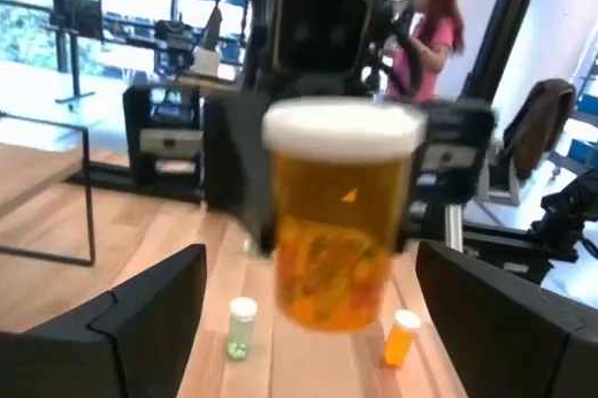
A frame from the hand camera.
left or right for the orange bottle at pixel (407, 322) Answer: Right.
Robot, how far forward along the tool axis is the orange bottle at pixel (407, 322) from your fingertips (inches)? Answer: Roughly 8.6in.
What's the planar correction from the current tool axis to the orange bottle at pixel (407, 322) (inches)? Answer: Right: 4.8in and down: 7.8in.
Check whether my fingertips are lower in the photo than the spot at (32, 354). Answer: No.
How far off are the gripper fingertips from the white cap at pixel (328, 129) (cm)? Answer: Roughly 3.8cm.
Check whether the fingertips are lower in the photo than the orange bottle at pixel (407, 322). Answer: No.
